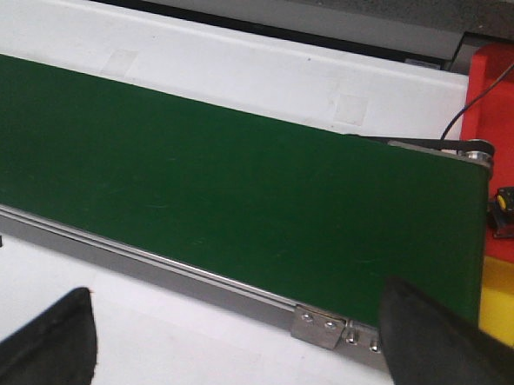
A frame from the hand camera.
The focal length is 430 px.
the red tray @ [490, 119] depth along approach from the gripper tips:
34.2 cm
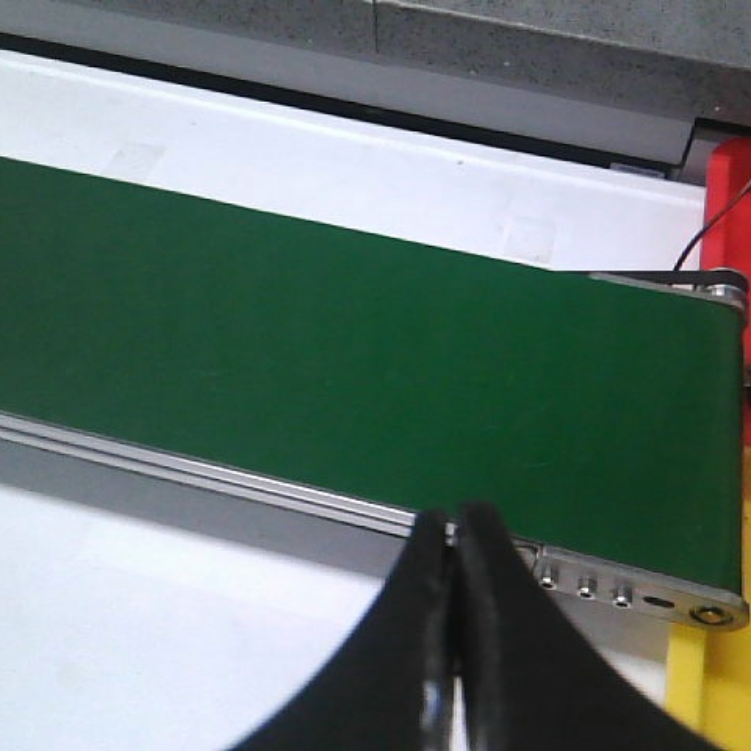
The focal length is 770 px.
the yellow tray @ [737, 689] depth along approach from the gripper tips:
16.3 cm
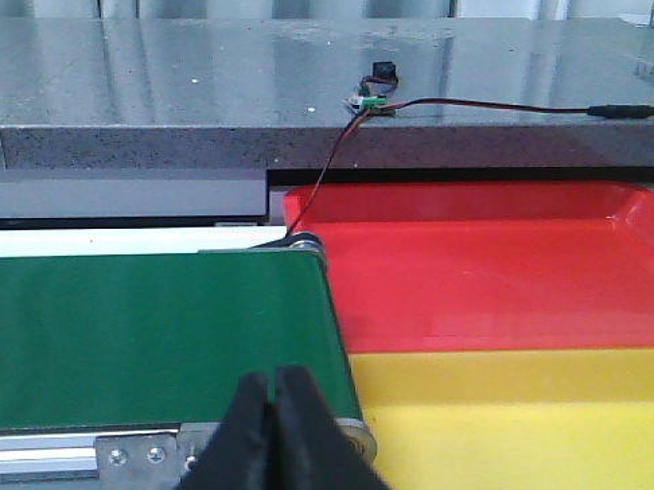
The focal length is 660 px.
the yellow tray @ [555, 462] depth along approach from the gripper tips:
18.5 cm
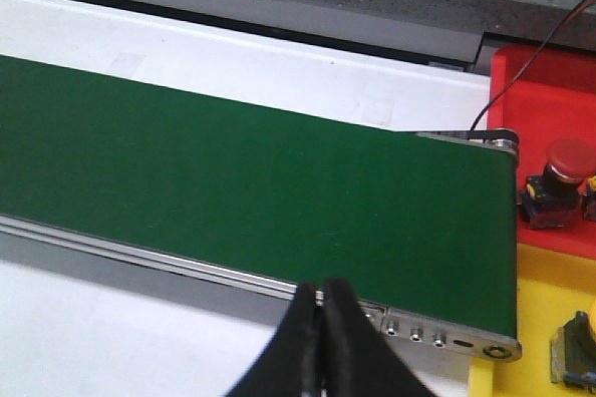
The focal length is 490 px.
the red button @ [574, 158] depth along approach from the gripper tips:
24.7 cm
